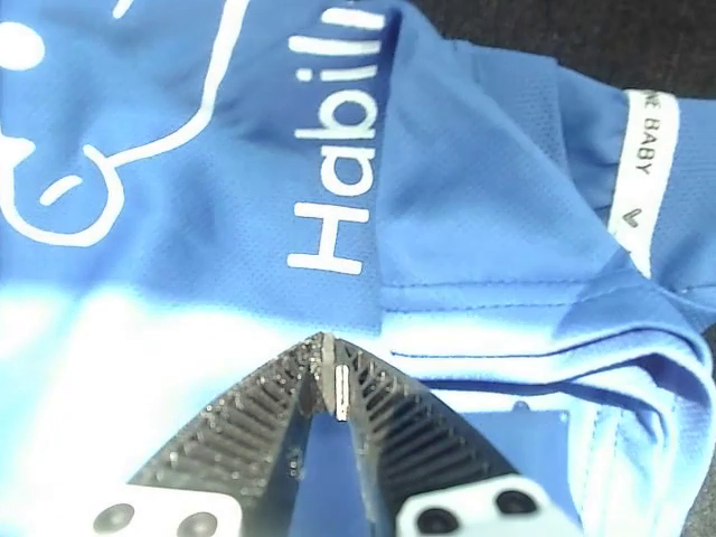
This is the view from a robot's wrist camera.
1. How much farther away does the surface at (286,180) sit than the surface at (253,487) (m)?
around 0.05 m
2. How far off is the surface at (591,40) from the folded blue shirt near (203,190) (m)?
around 0.11 m
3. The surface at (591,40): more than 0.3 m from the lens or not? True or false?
false
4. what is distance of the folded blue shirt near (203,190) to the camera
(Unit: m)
around 0.14 m
